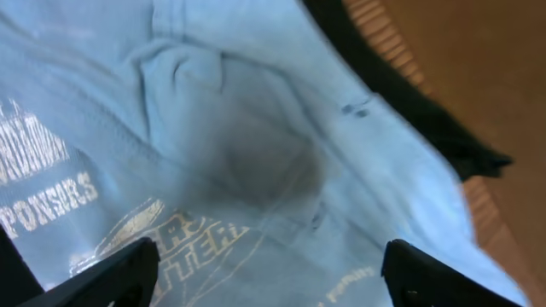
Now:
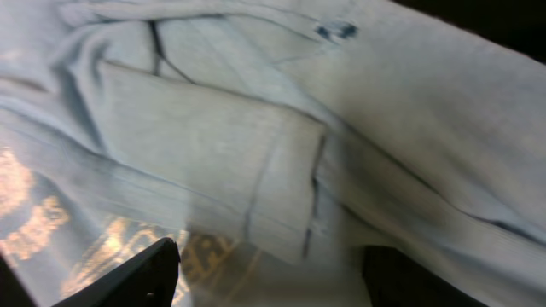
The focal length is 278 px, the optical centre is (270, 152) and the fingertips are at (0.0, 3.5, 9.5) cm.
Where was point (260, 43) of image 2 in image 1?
[306, 101]
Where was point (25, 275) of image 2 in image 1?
[24, 246]
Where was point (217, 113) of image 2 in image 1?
[268, 138]
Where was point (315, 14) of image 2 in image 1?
[348, 96]
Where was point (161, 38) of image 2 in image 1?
[226, 69]
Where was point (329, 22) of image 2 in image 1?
[354, 104]
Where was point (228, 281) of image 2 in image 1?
[234, 261]
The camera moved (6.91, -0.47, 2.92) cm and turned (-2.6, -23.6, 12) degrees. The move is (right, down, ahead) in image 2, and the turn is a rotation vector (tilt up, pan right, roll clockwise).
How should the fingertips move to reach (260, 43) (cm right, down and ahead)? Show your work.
In image 1: (306, 101)
Lens distortion: small
Corrected for the turn = (306, 101) rotated by (2.6, 23.6, -12) degrees = (421, 58)
Disparity in x = 421 - 260 = 161 px
Pixels from centre = 421 - 270 = 151 px
Depth = (focal length * move right - pixels from centre * move ahead) / disparity = (278 * 6.91 - 151 * 2.92) / 161 = (1920.98 - 440.92) / 161 = 1480.06 / 161 = 9.2 cm
Right of the camera = (x - centre x) * depth / focal length = (260 - 270) * 9.2 / 278 = -0.3 cm
Down from the camera = (y - centre y) * depth / focal length = (43 - 152) * 9.2 / 278 = -3.6 cm
From the fingertips = (right, down, depth) - fingertips = (-0.3, -3.6, 9.2) - (0.0, 3.5, 9.5) = (-0.3, -7.1, -0.3) cm
Between the fingers? no
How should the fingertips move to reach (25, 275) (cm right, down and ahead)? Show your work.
In image 1: (24, 246)
Lens distortion: small
Corrected for the turn = (24, 246) rotated by (2.6, 23.6, -12) degrees = (198, 243)
Disparity in x = 198 - 25 = 173 px
Pixels from centre = 198 - 270 = -72 px
Depth = (focal length * move right - pixels from centre * move ahead) / disparity = (278 * 6.91 - (-72) * 2.92) / 173 = (1920.98 - (-210.24)) / 173 = 2131.22 / 173 = 12.3 cm
Right of the camera ~ -11.0 cm
Down from the camera ~ 5.5 cm
From the fingertips = (right, down, depth) - fingertips = (-11.0, 5.5, 12.3) - (0.0, 3.5, 9.5) = (-11.0, 2.0, 2.8) cm
Between the fingers? no
